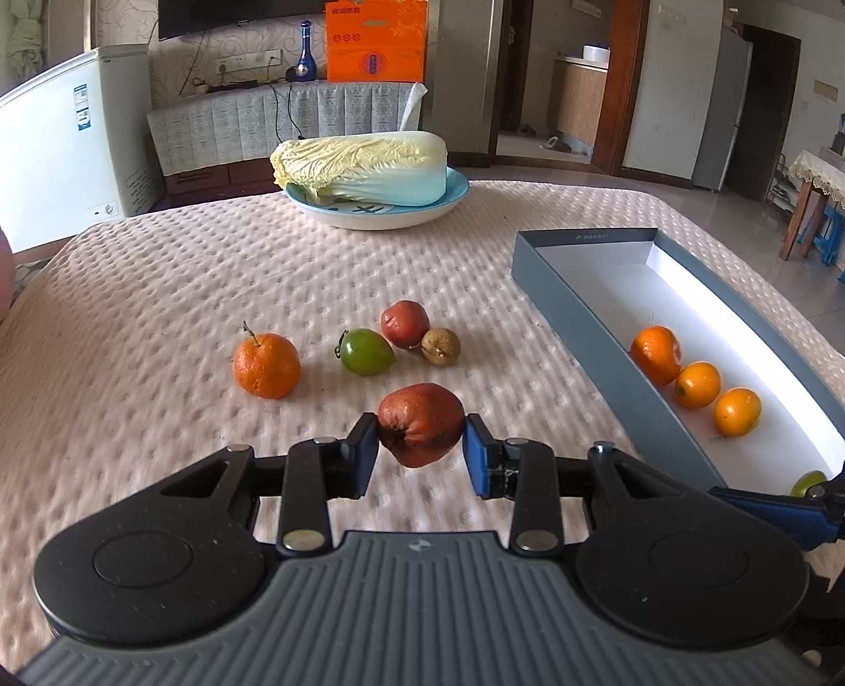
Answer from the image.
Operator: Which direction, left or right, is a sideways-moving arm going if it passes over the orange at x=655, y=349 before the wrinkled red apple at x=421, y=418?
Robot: left
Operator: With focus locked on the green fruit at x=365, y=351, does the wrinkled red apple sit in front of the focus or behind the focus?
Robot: in front of the focus
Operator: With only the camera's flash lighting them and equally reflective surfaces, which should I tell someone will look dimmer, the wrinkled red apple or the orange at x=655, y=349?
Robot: the orange
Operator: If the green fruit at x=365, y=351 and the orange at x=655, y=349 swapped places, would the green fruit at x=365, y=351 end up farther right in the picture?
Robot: yes
